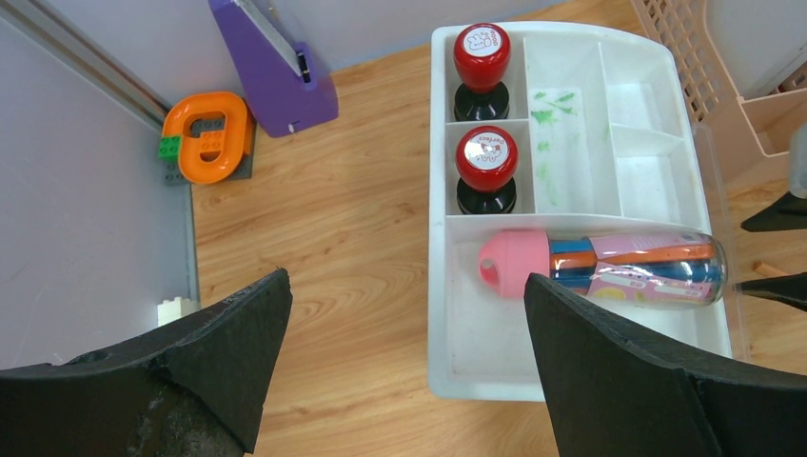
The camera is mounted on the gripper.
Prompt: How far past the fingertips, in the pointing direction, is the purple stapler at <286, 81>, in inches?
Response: 14.9 inches

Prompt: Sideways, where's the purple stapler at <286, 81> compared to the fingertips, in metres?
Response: left by 0.152 metres

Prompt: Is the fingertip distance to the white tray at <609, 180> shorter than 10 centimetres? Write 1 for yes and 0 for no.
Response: 0

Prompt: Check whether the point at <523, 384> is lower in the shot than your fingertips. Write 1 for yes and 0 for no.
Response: 1

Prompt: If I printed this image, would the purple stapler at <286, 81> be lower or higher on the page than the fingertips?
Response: higher

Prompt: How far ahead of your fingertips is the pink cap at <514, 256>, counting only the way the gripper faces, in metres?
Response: 0.061 metres

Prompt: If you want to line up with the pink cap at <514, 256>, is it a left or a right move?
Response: right

